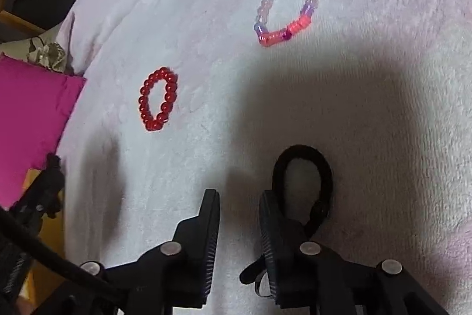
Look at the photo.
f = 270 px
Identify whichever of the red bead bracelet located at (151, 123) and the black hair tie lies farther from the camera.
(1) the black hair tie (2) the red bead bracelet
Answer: 2
